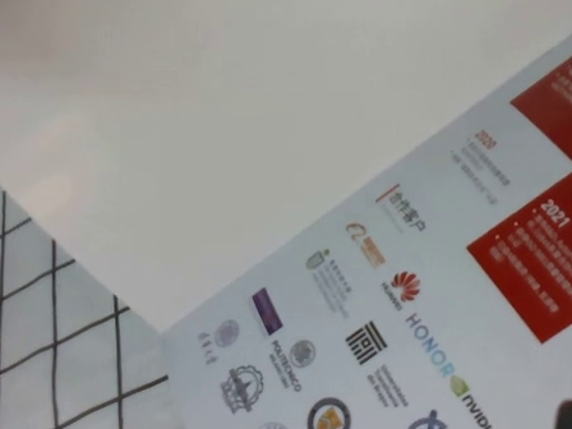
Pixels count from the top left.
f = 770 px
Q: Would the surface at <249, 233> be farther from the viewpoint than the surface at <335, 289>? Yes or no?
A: yes
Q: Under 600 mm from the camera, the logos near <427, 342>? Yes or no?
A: yes
